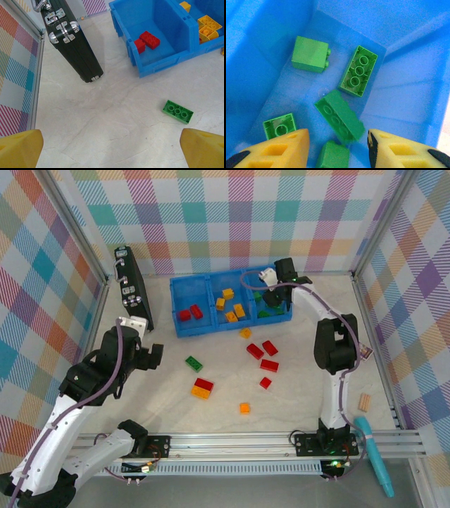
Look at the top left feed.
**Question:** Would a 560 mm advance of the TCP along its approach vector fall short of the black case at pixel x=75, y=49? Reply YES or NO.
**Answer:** NO

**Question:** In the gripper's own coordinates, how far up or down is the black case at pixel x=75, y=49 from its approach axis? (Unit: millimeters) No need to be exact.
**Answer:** Moving 11 mm up aligns it.

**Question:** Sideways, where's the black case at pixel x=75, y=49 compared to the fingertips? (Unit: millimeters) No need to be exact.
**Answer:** From here, 75 mm left.

